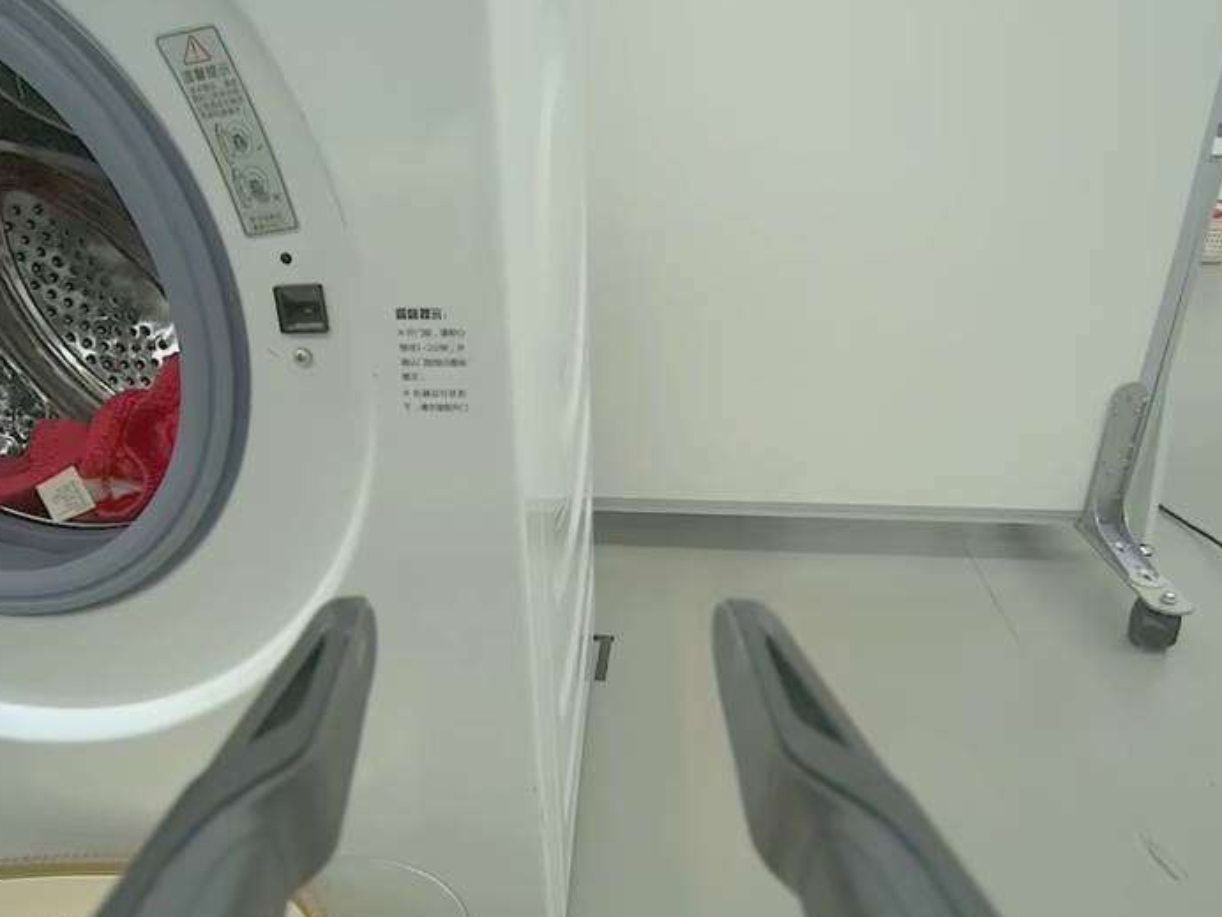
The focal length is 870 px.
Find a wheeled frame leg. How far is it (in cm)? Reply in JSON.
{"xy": [1157, 610], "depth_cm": 82.5}
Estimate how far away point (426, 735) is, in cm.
45.0
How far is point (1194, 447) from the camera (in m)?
1.234
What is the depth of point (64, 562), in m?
0.446
